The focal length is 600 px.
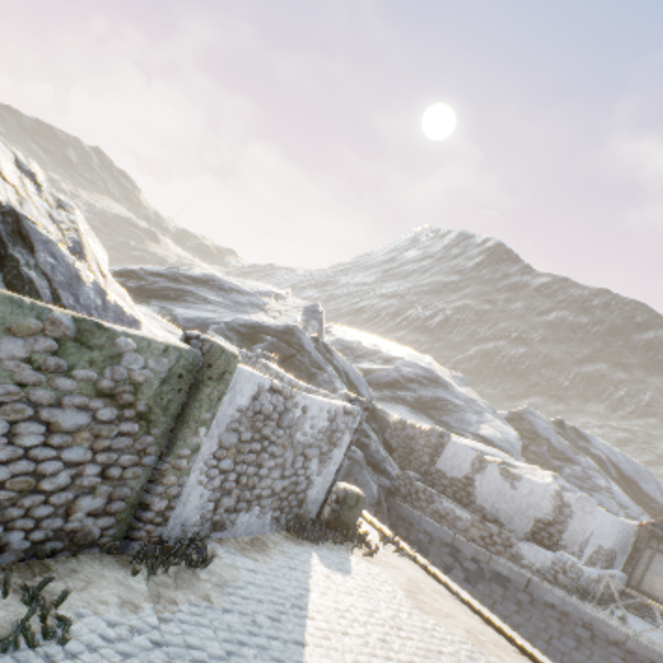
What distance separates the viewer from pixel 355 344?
122 ft

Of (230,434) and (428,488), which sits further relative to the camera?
(428,488)

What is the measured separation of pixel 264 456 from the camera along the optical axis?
1059 centimetres

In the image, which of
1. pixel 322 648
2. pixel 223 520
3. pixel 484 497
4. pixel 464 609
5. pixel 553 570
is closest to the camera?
pixel 322 648

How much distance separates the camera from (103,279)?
15680mm

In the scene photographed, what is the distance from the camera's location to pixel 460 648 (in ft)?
33.0

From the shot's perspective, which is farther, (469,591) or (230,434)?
(469,591)

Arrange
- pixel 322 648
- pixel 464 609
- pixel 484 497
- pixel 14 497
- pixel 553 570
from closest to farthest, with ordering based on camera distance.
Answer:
pixel 14 497
pixel 322 648
pixel 464 609
pixel 553 570
pixel 484 497

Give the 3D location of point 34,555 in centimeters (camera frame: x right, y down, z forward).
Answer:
(-354, 270, 679)

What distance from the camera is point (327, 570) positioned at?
11094mm

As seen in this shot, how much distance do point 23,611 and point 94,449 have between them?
1948 millimetres

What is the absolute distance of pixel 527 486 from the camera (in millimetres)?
21587

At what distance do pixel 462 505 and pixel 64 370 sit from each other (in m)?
19.2

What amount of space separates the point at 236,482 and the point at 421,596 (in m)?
4.99

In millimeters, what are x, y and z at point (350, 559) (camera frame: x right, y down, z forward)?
(398, 4964, 12461)

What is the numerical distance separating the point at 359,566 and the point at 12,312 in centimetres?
914

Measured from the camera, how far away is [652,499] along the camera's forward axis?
40.6m

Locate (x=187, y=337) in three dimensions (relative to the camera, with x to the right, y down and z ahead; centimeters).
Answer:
(-204, 13, 842)

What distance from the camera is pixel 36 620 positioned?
18.6 ft

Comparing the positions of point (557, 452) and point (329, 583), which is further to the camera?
point (557, 452)

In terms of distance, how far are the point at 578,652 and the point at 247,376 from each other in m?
15.6

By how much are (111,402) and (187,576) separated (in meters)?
2.94

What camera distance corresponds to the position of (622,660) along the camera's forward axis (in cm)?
1740
